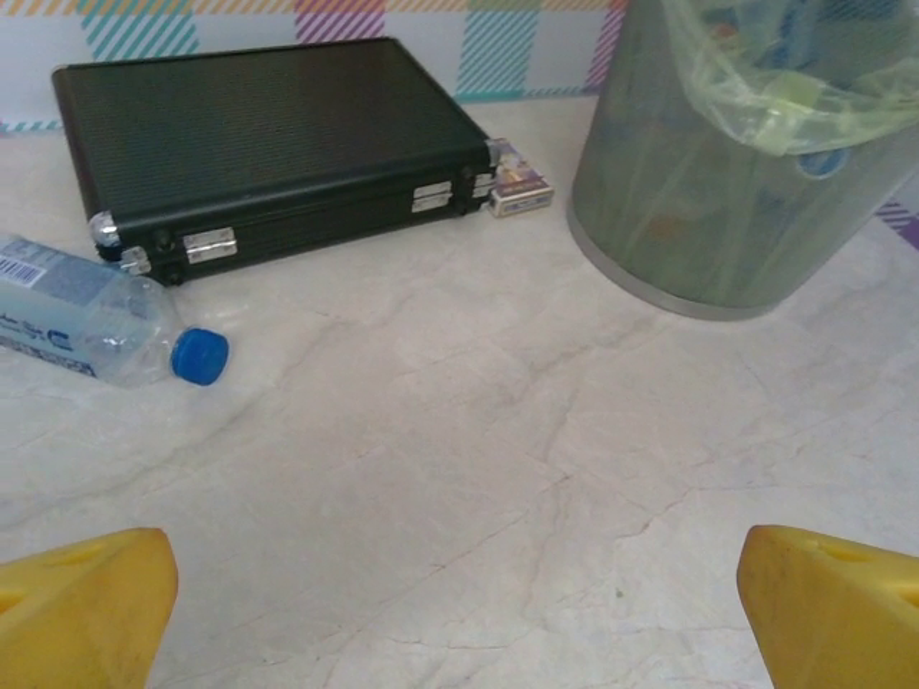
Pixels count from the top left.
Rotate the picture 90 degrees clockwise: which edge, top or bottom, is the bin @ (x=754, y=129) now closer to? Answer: bottom
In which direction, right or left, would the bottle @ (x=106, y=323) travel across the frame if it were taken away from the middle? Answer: left
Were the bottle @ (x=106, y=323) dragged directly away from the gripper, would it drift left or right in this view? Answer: left
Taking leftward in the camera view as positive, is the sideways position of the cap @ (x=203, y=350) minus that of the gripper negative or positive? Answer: positive
